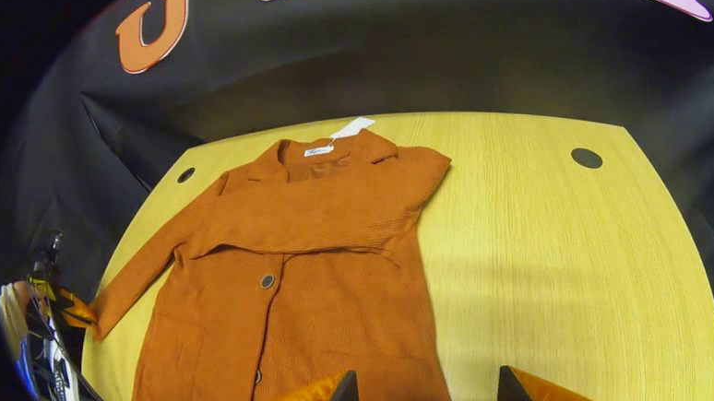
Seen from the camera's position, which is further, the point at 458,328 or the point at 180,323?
the point at 180,323

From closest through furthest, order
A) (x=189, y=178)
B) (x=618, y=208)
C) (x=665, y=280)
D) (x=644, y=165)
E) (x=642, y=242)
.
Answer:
(x=665, y=280) → (x=642, y=242) → (x=618, y=208) → (x=644, y=165) → (x=189, y=178)

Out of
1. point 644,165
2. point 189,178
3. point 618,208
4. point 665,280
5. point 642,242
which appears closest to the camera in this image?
point 665,280

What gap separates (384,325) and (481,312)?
101 millimetres

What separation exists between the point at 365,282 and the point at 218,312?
204mm

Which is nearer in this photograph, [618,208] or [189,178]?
[618,208]

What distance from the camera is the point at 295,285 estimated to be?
33.0 centimetres

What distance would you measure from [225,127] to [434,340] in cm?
74.2

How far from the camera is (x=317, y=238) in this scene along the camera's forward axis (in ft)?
1.19

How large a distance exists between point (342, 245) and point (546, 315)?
0.24 m

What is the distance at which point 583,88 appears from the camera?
1.303 feet

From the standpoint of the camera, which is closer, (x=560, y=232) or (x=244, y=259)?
(x=560, y=232)

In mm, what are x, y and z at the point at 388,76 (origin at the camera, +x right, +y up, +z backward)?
(44, 265, -508)

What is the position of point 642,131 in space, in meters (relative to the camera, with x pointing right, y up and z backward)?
(0.579, 0.217, -0.400)

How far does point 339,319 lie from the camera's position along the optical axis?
0.28 m

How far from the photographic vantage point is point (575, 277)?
0.25 m

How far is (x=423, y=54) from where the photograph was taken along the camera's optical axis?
0.45m

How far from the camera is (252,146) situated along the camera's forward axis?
68.2 cm

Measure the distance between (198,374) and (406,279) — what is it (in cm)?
29.6

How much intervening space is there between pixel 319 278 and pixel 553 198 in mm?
329

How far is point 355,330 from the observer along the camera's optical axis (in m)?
0.27

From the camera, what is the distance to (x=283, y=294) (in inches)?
12.71

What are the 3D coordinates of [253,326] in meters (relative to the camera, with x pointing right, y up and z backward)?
(-0.126, -0.152, -0.296)
